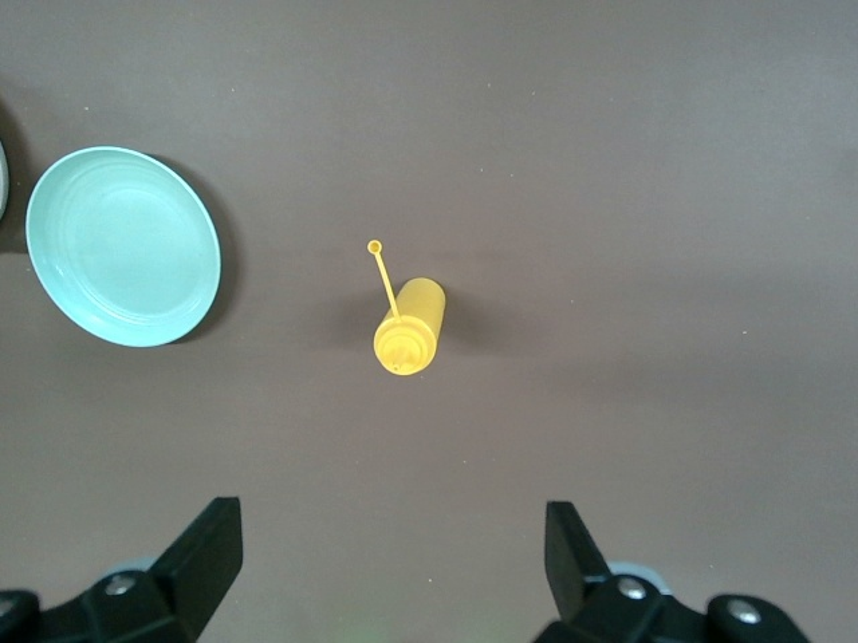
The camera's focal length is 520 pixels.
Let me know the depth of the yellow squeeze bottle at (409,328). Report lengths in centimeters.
Roughly 37.9 centimeters
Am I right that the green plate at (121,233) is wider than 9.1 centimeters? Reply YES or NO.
YES
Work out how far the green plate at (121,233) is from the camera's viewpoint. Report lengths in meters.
Roughly 0.524 meters
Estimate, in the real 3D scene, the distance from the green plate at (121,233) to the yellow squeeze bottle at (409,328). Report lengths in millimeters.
Roughly 347 millimeters
